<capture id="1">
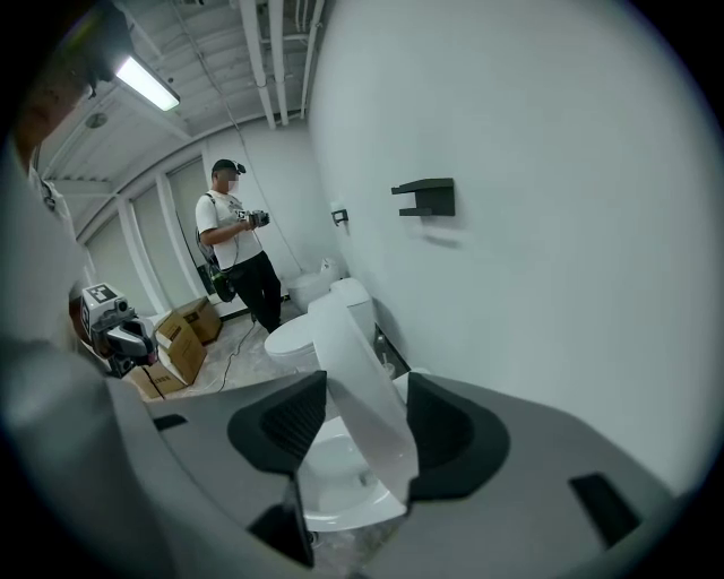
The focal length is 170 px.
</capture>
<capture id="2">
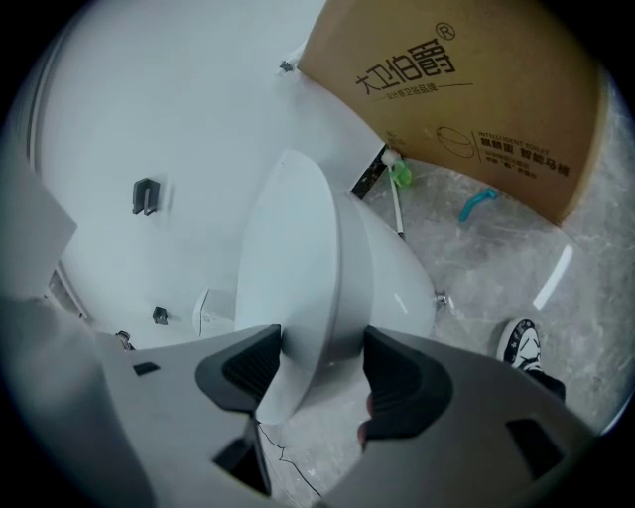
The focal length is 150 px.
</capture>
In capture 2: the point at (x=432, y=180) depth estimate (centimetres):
49
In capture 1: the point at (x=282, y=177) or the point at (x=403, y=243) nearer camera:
point at (x=403, y=243)
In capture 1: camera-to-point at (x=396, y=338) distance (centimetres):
115
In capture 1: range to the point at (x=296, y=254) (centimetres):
235
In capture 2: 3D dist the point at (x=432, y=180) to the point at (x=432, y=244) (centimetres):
29
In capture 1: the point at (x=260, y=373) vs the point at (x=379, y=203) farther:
point at (x=260, y=373)
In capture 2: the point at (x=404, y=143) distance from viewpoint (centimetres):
52
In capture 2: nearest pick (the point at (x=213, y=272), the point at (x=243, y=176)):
point at (x=243, y=176)
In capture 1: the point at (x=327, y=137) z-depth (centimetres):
115
